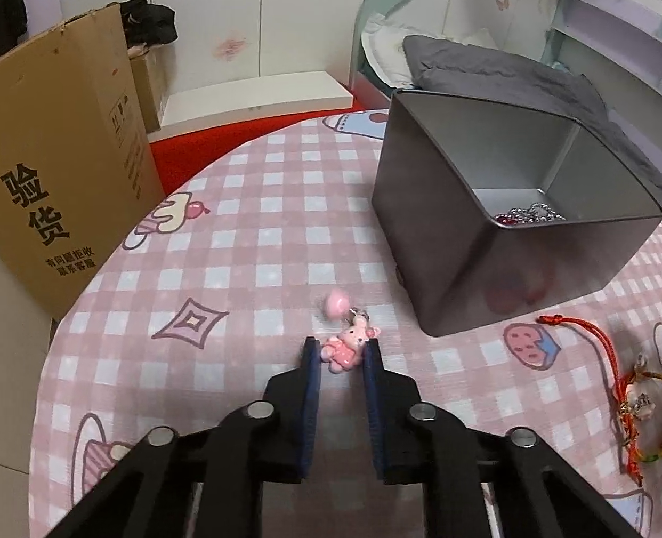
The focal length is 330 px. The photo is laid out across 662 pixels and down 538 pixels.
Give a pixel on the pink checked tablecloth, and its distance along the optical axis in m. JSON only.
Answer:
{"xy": [244, 237], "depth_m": 0.163}

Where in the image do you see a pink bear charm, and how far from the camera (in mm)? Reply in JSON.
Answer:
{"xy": [348, 347], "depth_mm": 128}

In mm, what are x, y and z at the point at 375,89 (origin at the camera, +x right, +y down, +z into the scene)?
(157, -650, 1062)

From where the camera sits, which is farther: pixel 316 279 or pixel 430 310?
pixel 316 279

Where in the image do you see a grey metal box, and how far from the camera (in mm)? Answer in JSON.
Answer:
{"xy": [468, 237], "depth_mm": 96}

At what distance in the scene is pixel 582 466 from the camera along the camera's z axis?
0.308ft

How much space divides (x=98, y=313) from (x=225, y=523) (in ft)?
0.421

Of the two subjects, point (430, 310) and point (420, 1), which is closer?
point (430, 310)

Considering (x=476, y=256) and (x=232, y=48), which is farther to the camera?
(x=232, y=48)

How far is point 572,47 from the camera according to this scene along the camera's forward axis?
1.131 meters

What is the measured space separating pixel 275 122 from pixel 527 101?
84.0cm

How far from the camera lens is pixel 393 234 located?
158mm

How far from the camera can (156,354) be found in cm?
12.2

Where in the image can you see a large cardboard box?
(47, 178)

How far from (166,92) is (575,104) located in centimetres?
161.3

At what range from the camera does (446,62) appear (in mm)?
924

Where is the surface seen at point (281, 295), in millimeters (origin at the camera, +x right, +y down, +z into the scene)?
(-22, 11, 144)

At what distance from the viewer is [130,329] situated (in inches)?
4.98

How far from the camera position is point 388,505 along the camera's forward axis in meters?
0.092

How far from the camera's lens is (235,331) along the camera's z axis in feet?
0.431

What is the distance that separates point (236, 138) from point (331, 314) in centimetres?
94.5

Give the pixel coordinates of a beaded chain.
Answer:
(532, 216)
